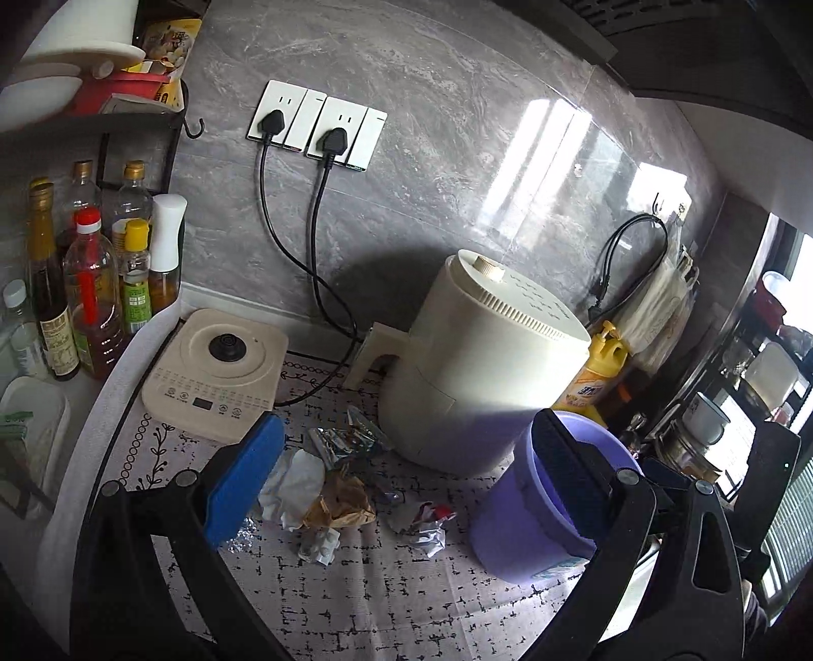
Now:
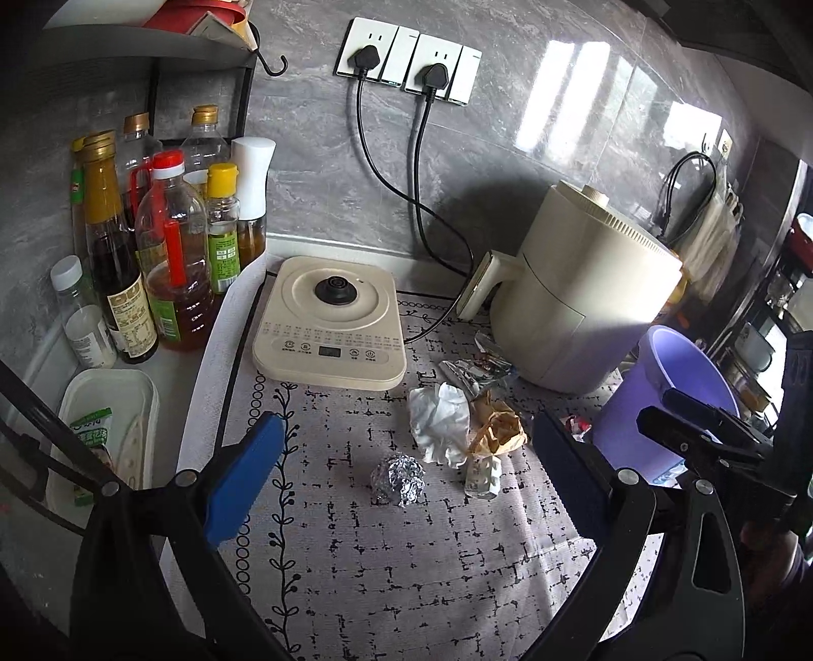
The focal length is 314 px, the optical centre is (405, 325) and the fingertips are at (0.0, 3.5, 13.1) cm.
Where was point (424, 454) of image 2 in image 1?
[262, 512]
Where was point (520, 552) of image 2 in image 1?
[347, 623]
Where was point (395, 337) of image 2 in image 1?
[265, 399]
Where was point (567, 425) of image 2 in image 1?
[419, 511]
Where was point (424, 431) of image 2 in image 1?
[271, 491]
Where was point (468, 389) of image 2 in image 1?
[328, 459]
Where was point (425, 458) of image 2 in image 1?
[263, 516]
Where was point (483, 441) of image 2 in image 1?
[317, 512]
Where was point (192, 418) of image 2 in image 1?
[85, 440]
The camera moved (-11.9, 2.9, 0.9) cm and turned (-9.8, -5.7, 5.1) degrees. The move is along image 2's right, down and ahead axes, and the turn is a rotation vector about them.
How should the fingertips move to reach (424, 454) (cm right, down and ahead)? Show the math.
Same point in image 1: (262, 512)
Lens distortion: too large to triangulate
Depth by eye ≈ 28.1 cm
Right of the camera ≈ 1.8 cm
Down from the camera ≈ 12.3 cm
From the fingertips = (right, down, depth) - fingertips = (1.8, 12.3, 28.1) - (0.0, 3.5, 13.1) = (1.8, 8.8, 15.0) cm
Between the fingers? no
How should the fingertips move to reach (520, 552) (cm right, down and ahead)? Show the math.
Same point in image 1: (347, 623)
Lens distortion: too large to triangulate
Depth by eye ≈ 22.6 cm
Right of the camera ≈ 11.0 cm
Down from the camera ≈ 21.6 cm
From the fingertips = (right, down, depth) - fingertips = (11.0, 21.6, 22.6) - (0.0, 3.5, 13.1) = (11.0, 18.1, 9.5) cm
Between the fingers? no
